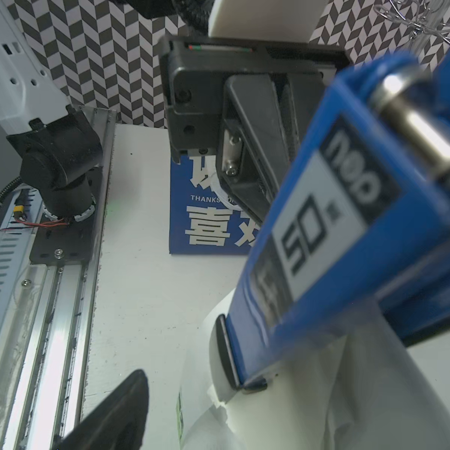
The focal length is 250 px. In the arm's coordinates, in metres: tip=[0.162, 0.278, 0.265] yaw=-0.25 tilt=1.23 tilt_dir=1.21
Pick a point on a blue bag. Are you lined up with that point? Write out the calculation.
Blue bag: pixel (205, 233)
Where the gripper would land if it went straight down: (171, 447)
Error right in the image ≈ 0.002 m
Error up in the image ≈ 0.241 m
Image right, in the arm's axes = (cos(yaw), sin(yaw)) = (cos(-0.25), sin(-0.25)) = (0.969, -0.247)
Image up, in the arm's axes = (-sin(yaw), cos(yaw)) = (0.247, 0.969)
Move = error right × image right + error up × image up = 0.002 × (0.969, -0.247) + 0.241 × (0.247, 0.969) = (0.061, 0.233) m
New position = tip + move = (0.162, 0.278) + (0.061, 0.233) = (0.223, 0.511) m
Length of the move = √(0.061² + 0.233²) = 0.241 m
Lined up (within 0.02 m)? 0.241 ≥ 0.02, so no
